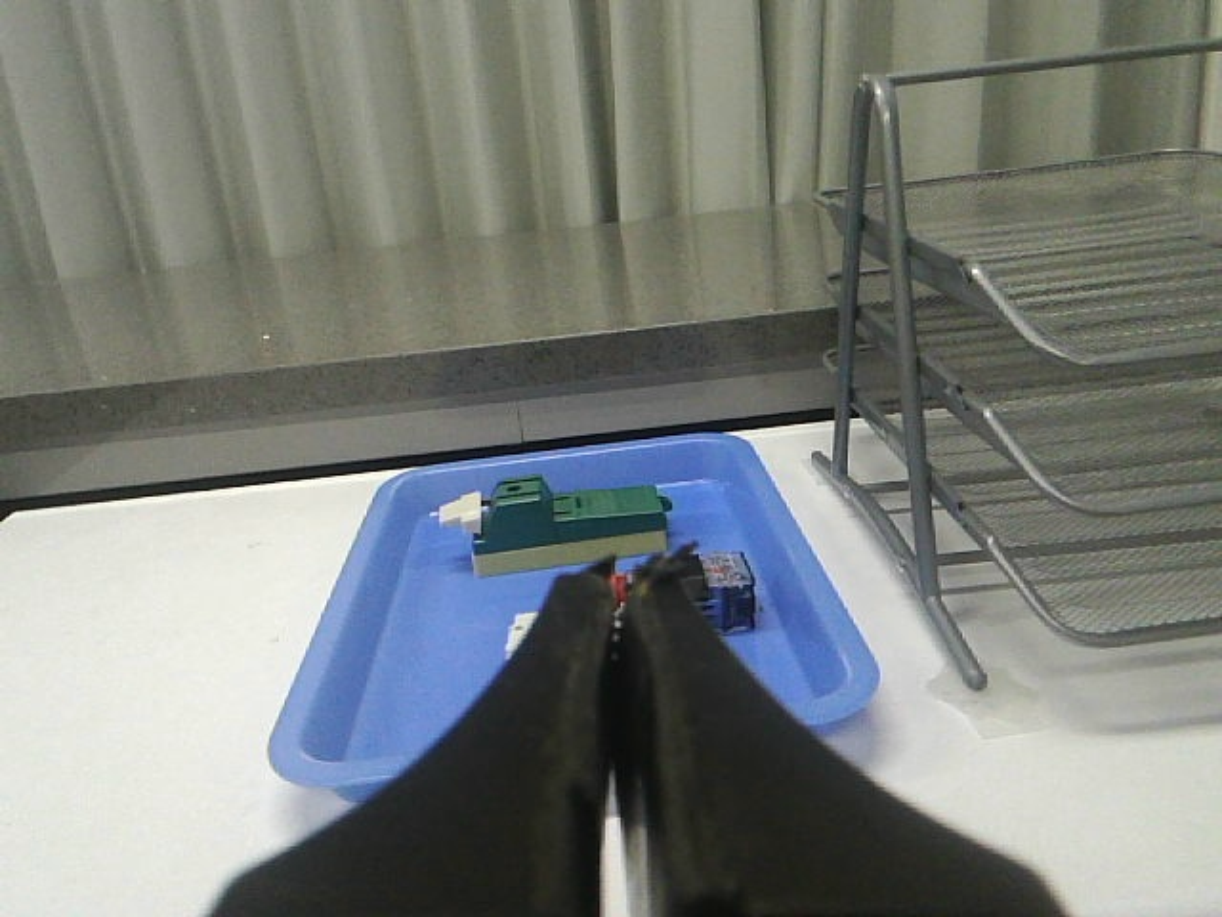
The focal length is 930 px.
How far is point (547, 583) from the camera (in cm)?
55.7
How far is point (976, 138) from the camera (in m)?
1.274
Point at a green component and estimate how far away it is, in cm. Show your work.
Location: (531, 520)
Edges: (481, 528), (668, 504)
Span in the image = sqrt((668 - 481)^2 + (528 - 504)^2) = 189 px
True span ≈ 11.5 cm
Distance from the camera = focal length * true span / span in the image = 930 * 11.5 / 189 = 56.6 cm
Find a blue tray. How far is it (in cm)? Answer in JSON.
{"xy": [409, 639], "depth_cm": 51.6}
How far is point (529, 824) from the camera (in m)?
0.067
